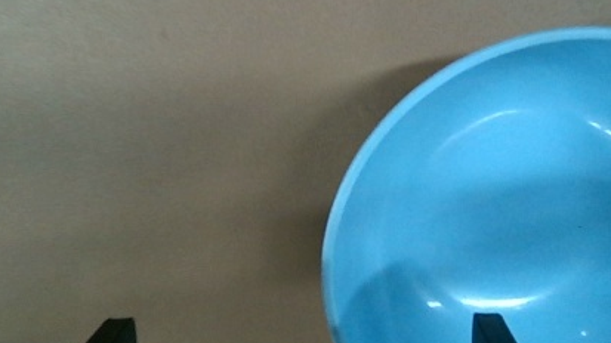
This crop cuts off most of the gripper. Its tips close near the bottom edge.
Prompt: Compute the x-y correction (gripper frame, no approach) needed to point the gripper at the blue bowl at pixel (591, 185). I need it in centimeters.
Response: right 9.8, up 3.3

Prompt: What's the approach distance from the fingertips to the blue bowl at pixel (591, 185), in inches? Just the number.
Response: 1.6

